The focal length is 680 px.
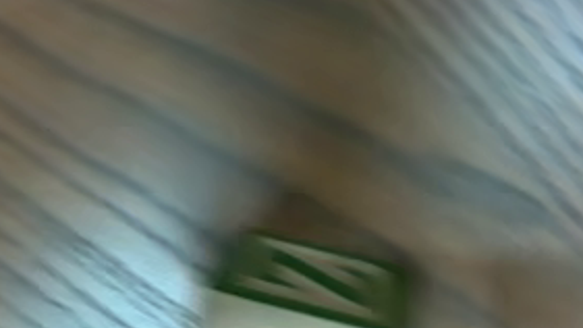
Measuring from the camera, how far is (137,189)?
0.405ft

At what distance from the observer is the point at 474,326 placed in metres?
0.12

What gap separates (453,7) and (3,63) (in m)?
0.08

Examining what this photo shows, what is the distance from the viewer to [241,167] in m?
0.12

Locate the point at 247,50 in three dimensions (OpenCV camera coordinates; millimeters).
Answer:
(-8, -19, 116)

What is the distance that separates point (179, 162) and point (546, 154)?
62mm

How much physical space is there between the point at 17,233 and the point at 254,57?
0.193 ft

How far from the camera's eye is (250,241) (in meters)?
0.12

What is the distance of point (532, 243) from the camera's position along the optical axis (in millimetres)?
116

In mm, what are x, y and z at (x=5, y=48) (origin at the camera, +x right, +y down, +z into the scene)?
(-53, -21, 122)

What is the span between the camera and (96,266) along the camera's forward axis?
128 millimetres

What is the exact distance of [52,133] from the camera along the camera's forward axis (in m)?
0.12

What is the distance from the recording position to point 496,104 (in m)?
0.11

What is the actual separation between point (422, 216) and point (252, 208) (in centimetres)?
3.0

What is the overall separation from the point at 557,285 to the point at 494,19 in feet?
0.15

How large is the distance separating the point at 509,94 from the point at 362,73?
2.3 centimetres

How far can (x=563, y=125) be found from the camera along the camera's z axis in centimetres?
11.1

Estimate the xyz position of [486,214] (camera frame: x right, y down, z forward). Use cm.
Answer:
(3.2, 0.9, 11.6)
